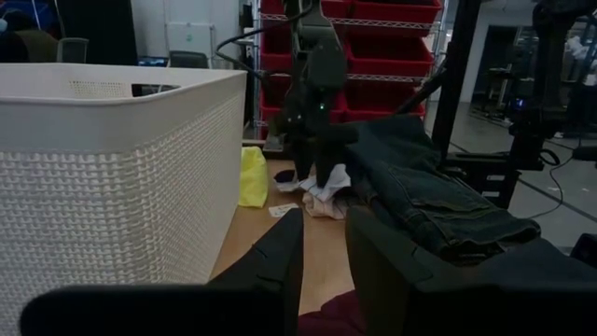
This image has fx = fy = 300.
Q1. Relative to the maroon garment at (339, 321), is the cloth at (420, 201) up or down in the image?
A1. Up

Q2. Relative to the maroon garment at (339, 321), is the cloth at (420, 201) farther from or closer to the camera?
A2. Farther

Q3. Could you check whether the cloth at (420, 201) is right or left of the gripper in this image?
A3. Right

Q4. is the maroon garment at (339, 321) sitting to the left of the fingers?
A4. No

